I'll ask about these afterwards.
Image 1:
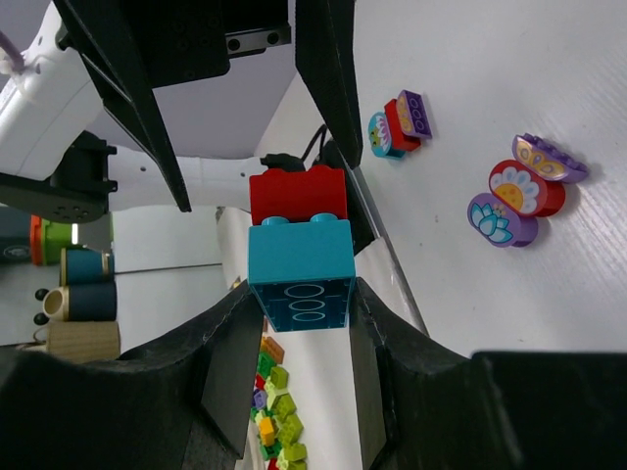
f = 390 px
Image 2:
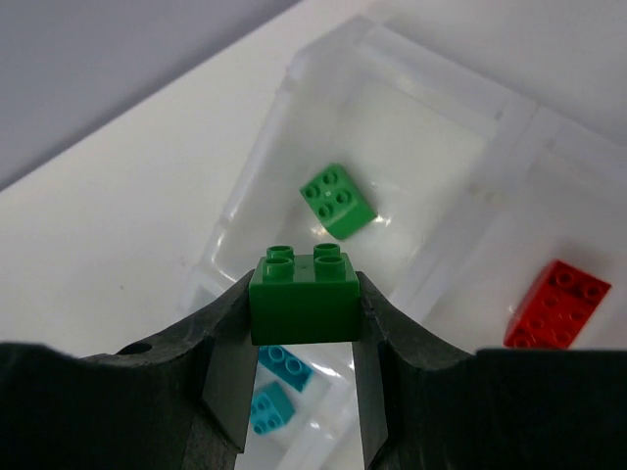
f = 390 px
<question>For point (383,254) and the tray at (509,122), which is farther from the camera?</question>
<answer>point (383,254)</answer>
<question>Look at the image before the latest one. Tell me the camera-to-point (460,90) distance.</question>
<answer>about 44.6cm</answer>
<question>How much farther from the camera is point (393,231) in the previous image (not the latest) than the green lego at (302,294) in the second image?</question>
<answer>41.7cm</answer>
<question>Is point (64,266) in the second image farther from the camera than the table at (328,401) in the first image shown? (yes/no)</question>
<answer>no</answer>
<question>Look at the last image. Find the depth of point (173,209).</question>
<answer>about 33.5cm</answer>
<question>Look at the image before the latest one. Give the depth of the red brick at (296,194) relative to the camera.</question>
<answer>about 12.5cm</answer>
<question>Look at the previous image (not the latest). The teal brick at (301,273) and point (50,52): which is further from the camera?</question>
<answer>point (50,52)</answer>
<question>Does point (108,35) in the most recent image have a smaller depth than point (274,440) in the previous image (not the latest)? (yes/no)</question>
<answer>yes</answer>
